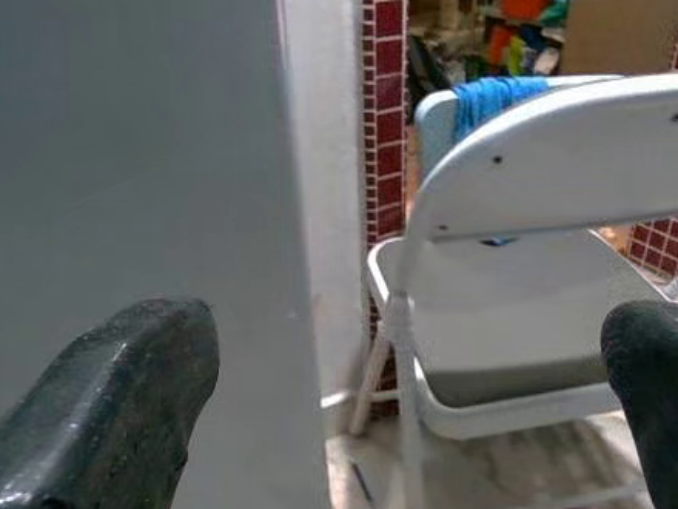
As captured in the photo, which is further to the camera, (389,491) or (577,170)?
(389,491)

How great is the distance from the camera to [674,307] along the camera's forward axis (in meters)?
0.089

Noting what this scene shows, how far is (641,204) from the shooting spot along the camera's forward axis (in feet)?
1.959

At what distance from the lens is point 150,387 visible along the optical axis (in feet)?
0.246

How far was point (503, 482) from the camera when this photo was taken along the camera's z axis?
1015 mm

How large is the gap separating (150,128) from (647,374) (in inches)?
11.70

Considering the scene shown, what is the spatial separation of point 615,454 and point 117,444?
3.826 feet

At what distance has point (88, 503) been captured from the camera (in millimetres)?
60

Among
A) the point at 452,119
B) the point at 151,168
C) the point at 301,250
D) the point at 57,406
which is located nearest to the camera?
the point at 57,406

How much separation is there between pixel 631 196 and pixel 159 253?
1.443 ft

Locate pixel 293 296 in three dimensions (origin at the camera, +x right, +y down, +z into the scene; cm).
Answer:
(-3.2, 3.0, 43.9)

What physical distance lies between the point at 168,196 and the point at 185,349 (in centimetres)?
27.8

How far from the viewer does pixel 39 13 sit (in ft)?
0.924

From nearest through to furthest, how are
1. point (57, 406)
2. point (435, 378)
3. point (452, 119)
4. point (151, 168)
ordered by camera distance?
1. point (57, 406)
2. point (151, 168)
3. point (435, 378)
4. point (452, 119)

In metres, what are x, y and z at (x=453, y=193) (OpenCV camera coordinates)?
(0.097, -0.051, 0.524)

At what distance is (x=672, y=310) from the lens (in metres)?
0.088

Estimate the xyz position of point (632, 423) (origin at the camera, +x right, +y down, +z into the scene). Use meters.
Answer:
(0.045, 0.026, 0.092)

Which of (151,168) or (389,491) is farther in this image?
(389,491)

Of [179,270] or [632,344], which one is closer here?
[632,344]

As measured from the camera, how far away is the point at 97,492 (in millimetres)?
62

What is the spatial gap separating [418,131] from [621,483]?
2.213ft

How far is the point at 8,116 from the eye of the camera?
0.290 metres

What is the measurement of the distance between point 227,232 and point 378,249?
21.60 inches
